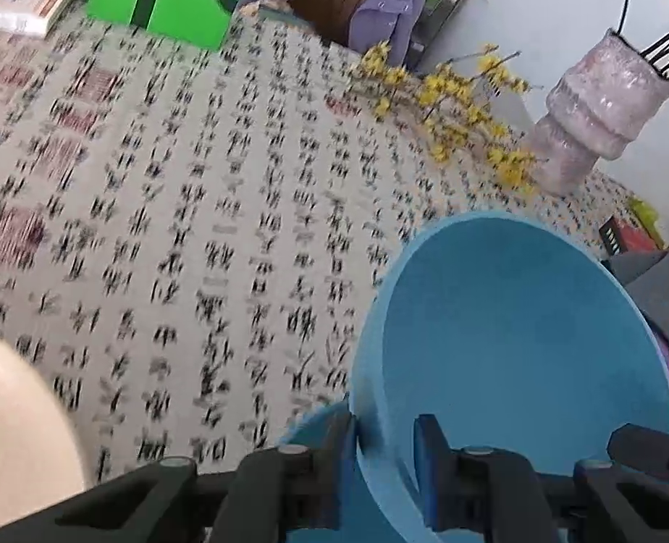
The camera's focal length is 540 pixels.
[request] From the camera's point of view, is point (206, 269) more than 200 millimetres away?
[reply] yes
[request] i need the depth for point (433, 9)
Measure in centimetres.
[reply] About 191.4 centimetres.
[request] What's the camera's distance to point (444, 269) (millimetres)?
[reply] 203 millimetres from the camera.
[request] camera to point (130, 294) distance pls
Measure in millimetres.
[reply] About 350 millimetres from the camera.
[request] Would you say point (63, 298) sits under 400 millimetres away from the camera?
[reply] yes
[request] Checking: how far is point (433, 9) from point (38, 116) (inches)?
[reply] Approximately 73.1 inches.
